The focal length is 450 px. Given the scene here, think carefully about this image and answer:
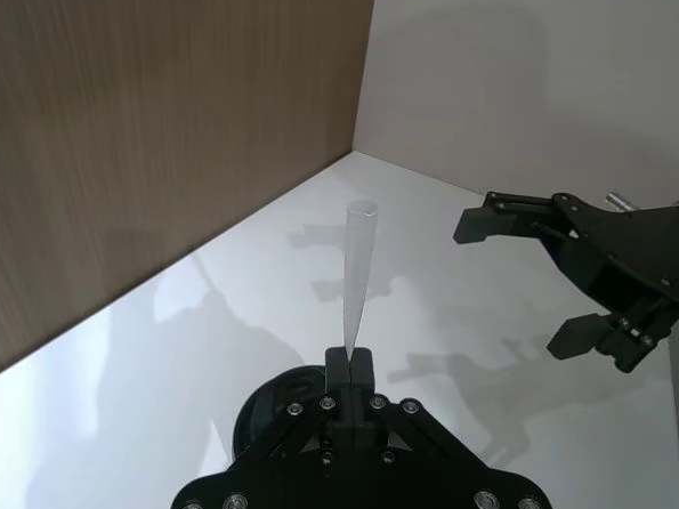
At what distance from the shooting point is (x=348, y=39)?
63.0cm

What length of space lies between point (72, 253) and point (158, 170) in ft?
0.357

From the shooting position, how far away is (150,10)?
1.149ft

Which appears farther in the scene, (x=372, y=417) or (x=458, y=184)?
(x=458, y=184)

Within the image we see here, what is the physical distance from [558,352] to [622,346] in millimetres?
26

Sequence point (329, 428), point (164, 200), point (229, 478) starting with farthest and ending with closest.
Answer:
1. point (164, 200)
2. point (329, 428)
3. point (229, 478)

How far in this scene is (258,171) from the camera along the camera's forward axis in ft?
1.896

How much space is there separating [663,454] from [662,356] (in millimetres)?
127

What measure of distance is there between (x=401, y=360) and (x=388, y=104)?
437 millimetres

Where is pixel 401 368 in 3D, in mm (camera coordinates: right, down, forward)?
(58, 107, 421)

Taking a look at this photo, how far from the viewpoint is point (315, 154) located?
690mm

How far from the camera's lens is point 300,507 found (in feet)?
0.395

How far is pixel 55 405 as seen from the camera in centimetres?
34.4

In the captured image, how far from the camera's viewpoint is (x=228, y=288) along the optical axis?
47.8 cm

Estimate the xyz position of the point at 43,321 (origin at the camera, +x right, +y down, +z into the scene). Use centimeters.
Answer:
(-25.5, 5.7, 37.7)

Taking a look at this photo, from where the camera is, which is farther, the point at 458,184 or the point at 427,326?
the point at 458,184

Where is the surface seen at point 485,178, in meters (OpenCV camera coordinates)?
(0.224, -0.116, 0.695)

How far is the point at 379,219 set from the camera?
0.623m

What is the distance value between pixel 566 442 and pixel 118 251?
434mm

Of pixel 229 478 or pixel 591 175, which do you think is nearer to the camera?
pixel 229 478

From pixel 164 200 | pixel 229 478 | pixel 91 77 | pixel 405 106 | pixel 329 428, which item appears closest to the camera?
pixel 229 478

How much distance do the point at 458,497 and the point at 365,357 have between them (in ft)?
0.193

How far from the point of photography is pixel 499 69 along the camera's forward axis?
0.607 metres
